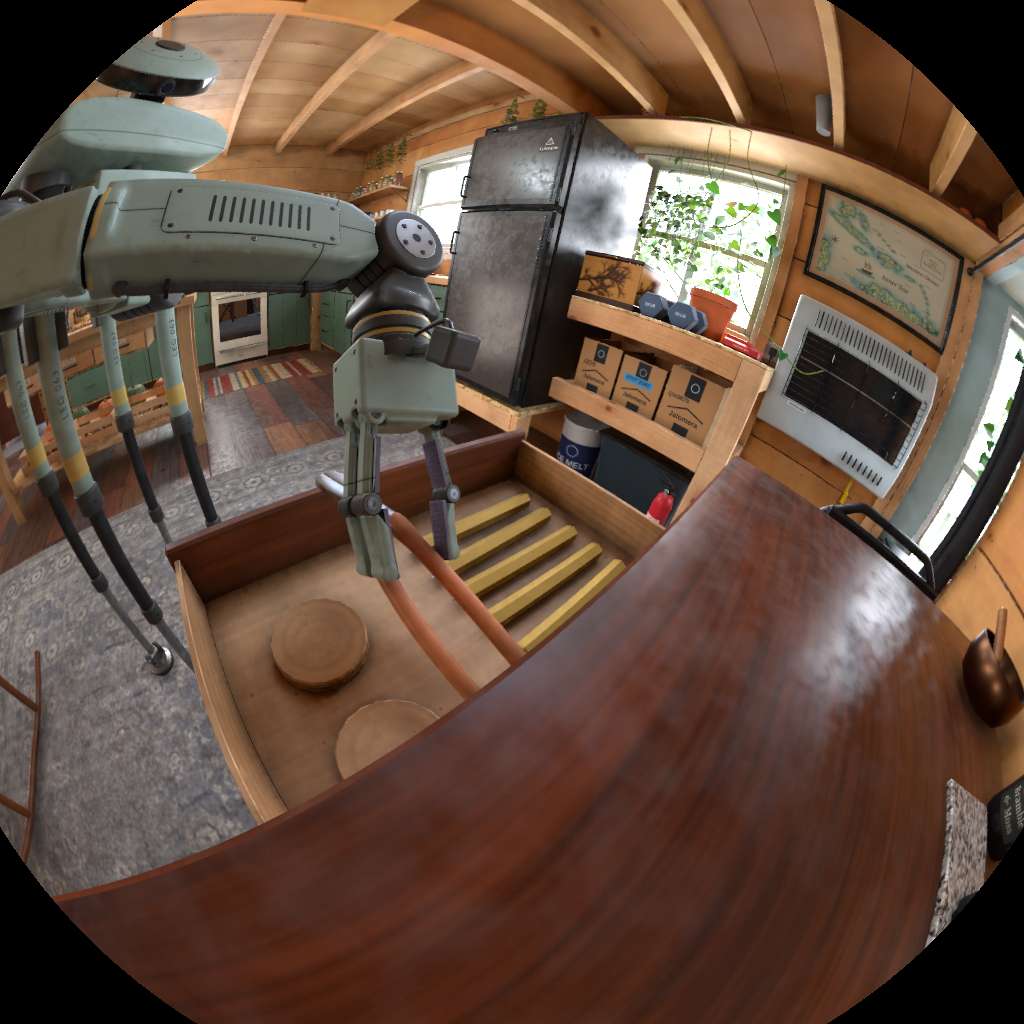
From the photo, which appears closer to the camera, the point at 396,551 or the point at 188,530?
the point at 396,551

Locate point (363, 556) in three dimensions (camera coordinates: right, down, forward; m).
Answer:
(-0.104, 0.031, 0.239)

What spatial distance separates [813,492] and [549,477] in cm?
157.3

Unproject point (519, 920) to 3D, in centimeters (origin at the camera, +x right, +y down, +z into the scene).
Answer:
(0.3, 17.1, 8.1)

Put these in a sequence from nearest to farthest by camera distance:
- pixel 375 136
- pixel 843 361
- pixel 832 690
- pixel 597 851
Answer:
pixel 597 851 < pixel 832 690 < pixel 843 361 < pixel 375 136

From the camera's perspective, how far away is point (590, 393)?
142.6 centimetres

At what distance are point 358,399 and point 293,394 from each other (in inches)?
106.95

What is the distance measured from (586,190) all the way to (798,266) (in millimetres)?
982

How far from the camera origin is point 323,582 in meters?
0.331

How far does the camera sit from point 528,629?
339 mm

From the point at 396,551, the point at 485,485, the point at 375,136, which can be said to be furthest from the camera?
the point at 375,136

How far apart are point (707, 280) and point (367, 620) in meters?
1.713

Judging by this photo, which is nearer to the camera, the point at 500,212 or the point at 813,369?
the point at 813,369

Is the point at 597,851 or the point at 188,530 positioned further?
the point at 188,530

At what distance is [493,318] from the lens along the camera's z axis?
1.411 metres

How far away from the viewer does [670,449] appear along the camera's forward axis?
126.1 centimetres

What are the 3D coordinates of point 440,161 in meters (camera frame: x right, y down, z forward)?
(-0.608, -2.980, 2.009)

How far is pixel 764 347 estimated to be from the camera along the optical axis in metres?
1.234

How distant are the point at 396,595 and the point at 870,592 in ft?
1.887

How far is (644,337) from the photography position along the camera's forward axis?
1170 millimetres

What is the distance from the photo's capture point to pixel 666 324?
1092mm

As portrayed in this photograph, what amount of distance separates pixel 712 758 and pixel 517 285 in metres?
1.534

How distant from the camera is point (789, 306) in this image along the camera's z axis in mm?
1084
